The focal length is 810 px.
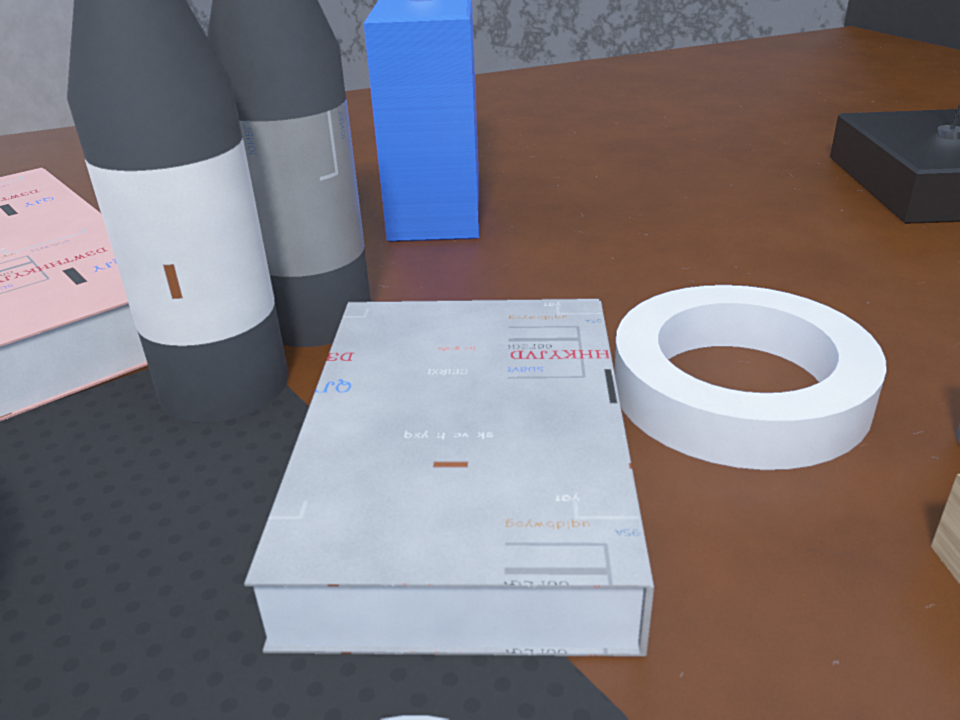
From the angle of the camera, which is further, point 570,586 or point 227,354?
point 227,354

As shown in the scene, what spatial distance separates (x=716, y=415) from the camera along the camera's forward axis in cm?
31.4

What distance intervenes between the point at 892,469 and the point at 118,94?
1.055ft

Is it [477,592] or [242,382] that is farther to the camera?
[242,382]

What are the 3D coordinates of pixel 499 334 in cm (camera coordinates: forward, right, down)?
(35.4, 0.9, -1.1)

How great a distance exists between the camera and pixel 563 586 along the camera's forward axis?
0.233 meters

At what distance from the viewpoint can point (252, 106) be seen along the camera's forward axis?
0.349m

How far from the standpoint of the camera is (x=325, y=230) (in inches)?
15.16

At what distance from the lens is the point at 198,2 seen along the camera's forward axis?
3.071 m

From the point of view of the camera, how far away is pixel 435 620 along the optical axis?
0.246 m

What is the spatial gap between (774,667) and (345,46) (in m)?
2.959

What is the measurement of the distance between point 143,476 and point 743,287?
288mm

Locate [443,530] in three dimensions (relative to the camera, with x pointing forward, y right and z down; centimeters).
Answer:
(25.3, -1.1, 5.3)

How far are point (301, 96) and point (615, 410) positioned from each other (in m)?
0.191

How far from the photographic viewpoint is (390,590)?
0.240 m

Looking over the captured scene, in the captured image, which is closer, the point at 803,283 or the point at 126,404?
the point at 126,404

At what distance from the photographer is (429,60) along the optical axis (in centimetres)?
45.9
